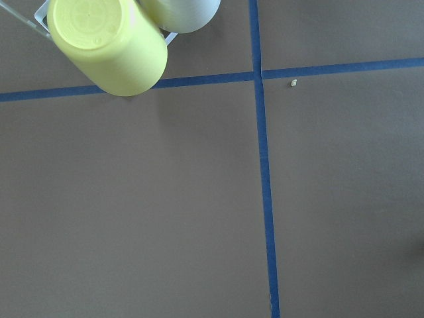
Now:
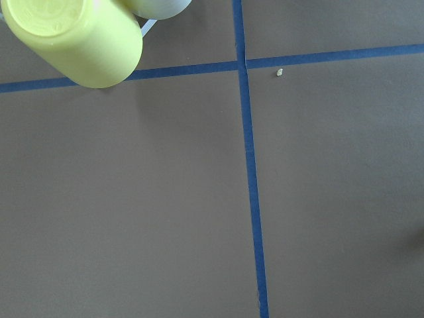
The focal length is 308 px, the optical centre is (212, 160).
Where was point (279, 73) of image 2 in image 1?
[293, 84]
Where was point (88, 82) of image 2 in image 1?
[117, 90]
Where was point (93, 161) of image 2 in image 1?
[114, 165]
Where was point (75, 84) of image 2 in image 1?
[102, 92]
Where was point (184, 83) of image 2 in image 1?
[202, 92]
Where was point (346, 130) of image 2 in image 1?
[357, 139]
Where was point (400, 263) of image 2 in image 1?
[410, 269]
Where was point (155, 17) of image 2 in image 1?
[179, 31]
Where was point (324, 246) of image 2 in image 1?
[336, 251]
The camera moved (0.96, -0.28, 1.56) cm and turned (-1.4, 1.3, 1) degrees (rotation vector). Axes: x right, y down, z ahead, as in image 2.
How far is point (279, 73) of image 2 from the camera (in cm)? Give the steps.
Same point in image 1: (293, 84)
Lens distortion: small
Corrected for the turn = (293, 84) rotated by (1.4, -1.3, -1) degrees = (285, 75)
Shift in x = 285 - 279 = 6 px, too small to triangulate
Depth ~ 33.0 cm
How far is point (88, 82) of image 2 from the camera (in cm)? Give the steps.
Same point in image 1: (117, 90)
Lens distortion: small
Corrected for the turn = (117, 90) rotated by (1.4, -1.3, -1) degrees = (107, 83)
Shift in x = 107 - 88 = 19 px
Pixels from centre = 107 - 212 = -105 px
Depth = (focal length * move right - pixels from centre * move ahead) / shift = (308 * 0.96 - (-105) * 1.56) / 19 = (295.68 - (-163.8)) / 19 = 459.48 / 19 = 24.2 cm
